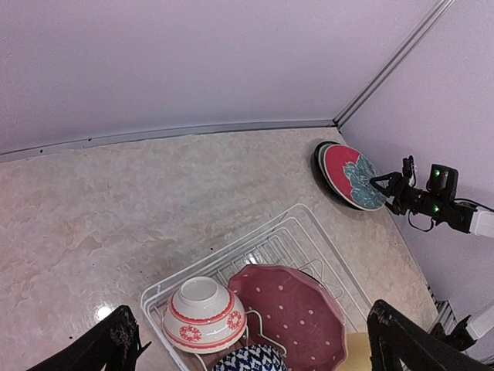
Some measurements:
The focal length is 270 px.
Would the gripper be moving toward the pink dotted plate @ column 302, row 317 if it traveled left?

No.

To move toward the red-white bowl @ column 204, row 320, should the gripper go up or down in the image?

Down.

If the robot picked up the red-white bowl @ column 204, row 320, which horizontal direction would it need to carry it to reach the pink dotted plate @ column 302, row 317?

Right.

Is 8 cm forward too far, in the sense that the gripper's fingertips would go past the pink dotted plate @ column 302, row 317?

No.

